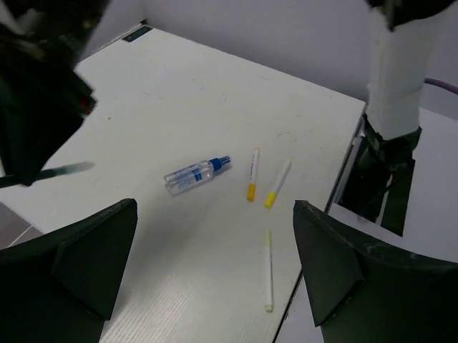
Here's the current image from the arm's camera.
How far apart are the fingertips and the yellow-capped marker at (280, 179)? 40.2cm.
